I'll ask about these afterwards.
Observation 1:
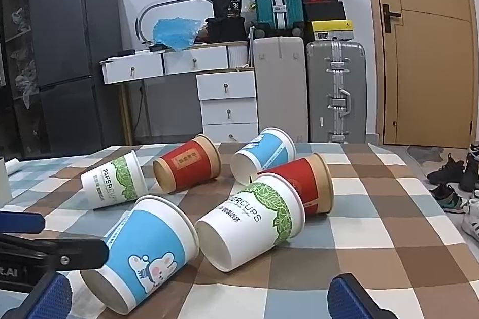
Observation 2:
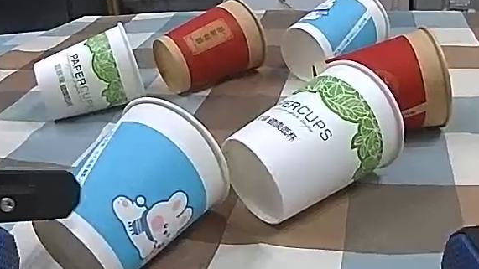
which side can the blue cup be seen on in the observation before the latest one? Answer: left
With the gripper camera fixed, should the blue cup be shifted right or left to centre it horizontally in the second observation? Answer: right
